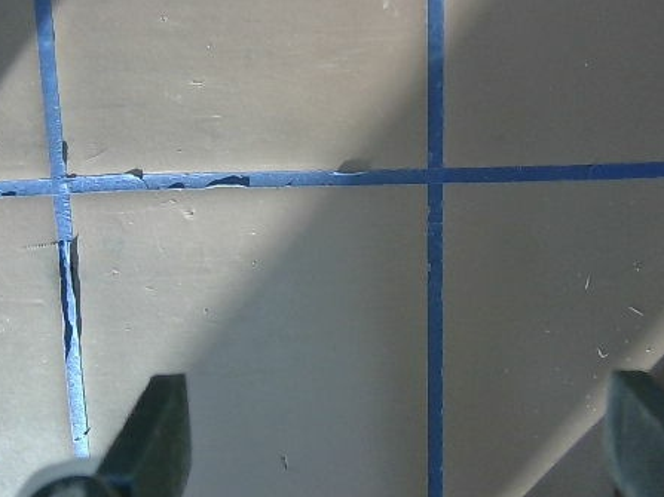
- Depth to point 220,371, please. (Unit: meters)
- 0.46m.
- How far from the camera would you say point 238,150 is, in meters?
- 0.43m.
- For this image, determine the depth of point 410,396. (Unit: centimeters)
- 46cm.
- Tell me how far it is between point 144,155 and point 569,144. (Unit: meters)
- 0.27m.
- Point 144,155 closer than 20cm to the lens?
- No.
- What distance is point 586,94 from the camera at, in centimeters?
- 42cm.
